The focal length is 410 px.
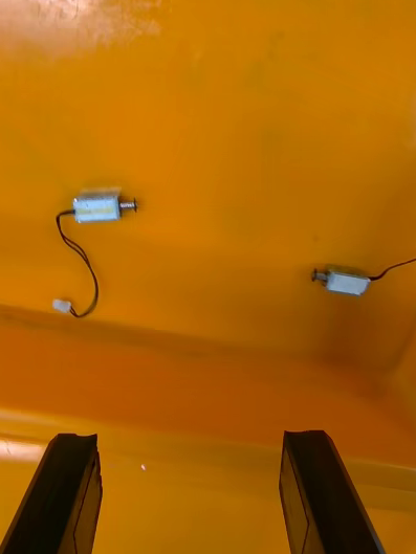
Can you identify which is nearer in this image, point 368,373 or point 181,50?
point 181,50

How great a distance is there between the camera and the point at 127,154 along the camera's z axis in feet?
0.613

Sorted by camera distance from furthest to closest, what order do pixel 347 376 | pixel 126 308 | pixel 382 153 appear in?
pixel 347 376 → pixel 126 308 → pixel 382 153

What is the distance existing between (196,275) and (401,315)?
119mm

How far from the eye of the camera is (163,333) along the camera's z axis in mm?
229

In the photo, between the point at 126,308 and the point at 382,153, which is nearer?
the point at 382,153

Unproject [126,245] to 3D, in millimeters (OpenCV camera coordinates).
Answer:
(-41, -16, 207)

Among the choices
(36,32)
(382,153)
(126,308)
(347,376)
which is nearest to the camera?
(36,32)

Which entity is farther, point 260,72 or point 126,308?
point 126,308

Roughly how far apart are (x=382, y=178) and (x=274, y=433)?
0.431 ft

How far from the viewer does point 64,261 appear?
0.682ft

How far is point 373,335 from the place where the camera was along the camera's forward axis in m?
0.241

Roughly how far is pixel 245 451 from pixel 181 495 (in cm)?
13.5

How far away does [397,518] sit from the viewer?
23.6 centimetres

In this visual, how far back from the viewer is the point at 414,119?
7.43 inches

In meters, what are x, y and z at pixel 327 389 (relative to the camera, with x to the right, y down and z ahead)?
(0.065, 0.061, 0.230)

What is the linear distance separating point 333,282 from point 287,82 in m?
0.100

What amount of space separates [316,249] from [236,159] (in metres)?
0.064

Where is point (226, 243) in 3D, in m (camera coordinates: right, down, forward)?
(0.009, -0.017, 0.210)

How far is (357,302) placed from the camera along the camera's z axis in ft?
0.756

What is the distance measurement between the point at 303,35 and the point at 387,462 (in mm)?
193

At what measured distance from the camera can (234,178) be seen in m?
0.195

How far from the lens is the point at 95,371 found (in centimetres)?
19.7
